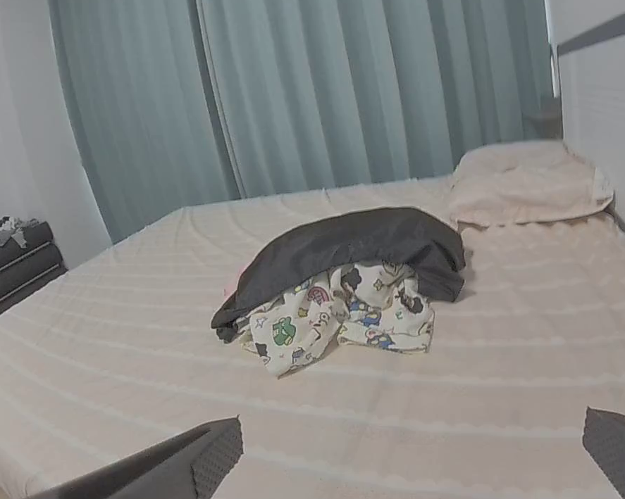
Question: checking depth order, the surface at x=293, y=41 or the surface at x=455, y=3 nearer the camera?
Answer: the surface at x=455, y=3

Question: is the surface at x=159, y=143 nearer to camera compared to the surface at x=239, y=481
Reply YES or NO.
Answer: NO

Question: Is the surface at x=98, y=370 further away from the camera than the surface at x=522, y=418? Reply YES or NO.
Answer: YES

